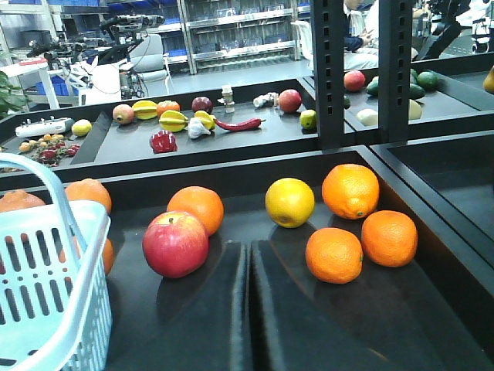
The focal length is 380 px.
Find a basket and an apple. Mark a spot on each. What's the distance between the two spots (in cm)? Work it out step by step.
Basket: pixel (55, 314), depth: about 49.5 cm
Apple: pixel (175, 239), depth: about 53.1 cm
Offset across the image: about 17.0 cm
Depth offset = 53.1 - 49.5 = 3.6 cm
Distance = sqrt(offset across the image^2 + depth offset^2) = sqrt(17.0^2 + 3.6^2) = 17.4 cm
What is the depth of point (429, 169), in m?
0.77
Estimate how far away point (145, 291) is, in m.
0.55
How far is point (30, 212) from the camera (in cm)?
46.4
